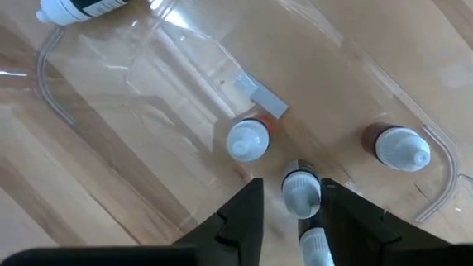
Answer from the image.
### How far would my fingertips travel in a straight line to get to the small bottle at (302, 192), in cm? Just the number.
0.4

